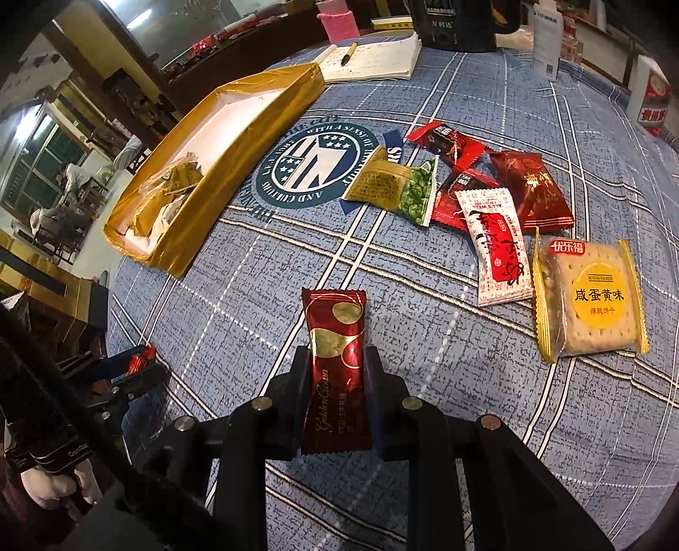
1. What is the Euclidean distance between the point at [135, 355] and the point at [278, 471], in millimetres? No need to be exact. Tell me briefly.
Approximately 154 millimeters.
2. what is distance between the point at [130, 318] and the point at [205, 379]
Measure in millimetres. No need to be exact. Tell me briefly.
147 millimeters or so.
3. what is distance of the point at [278, 471] to the camera
Measure in millimetres. No need to be exact. Tell me briefly.
Estimated at 127 millimeters.
4. Do you think the point at [363, 118] or the point at [340, 510] is closer to the camera? Tell me briefly.
The point at [340, 510], it seems.
